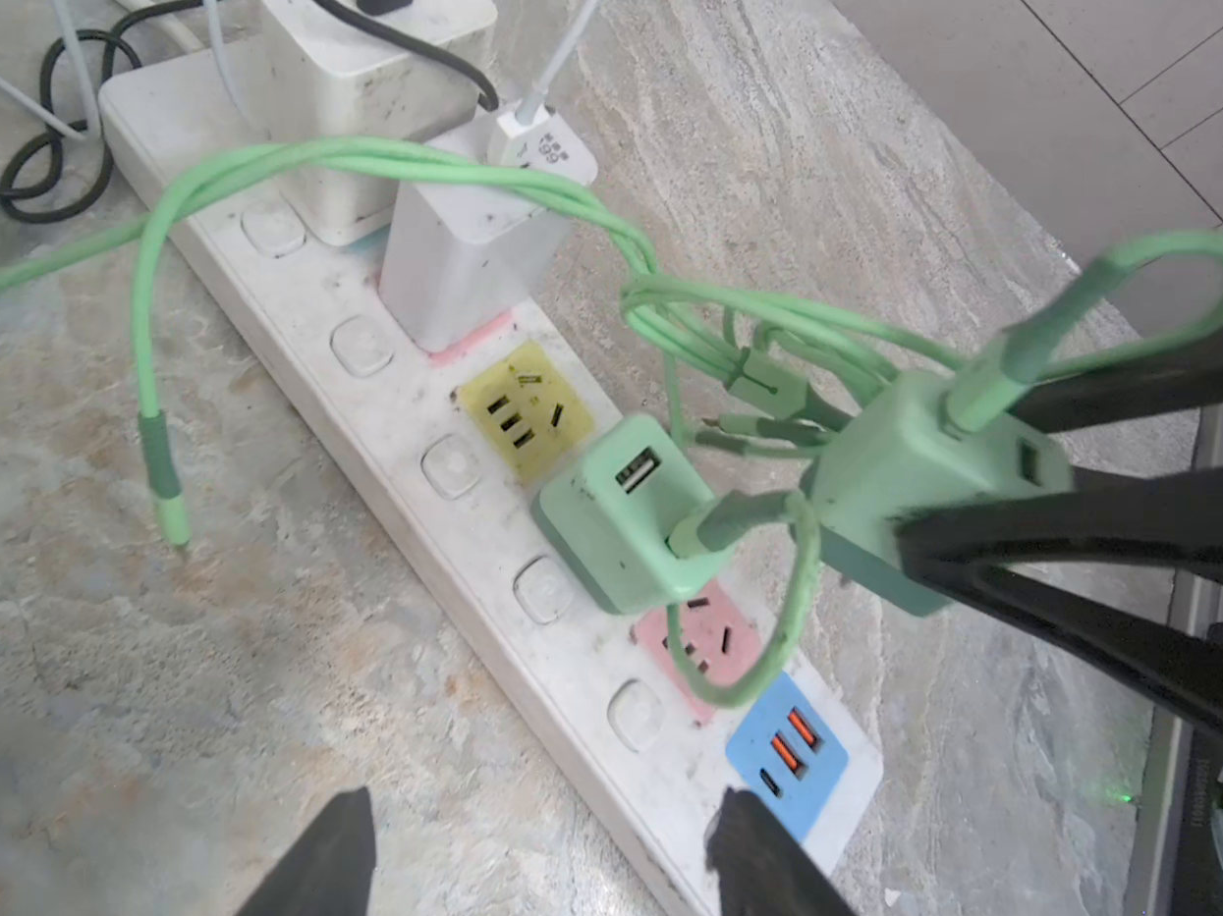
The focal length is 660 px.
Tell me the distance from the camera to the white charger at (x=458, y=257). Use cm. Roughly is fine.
about 16cm

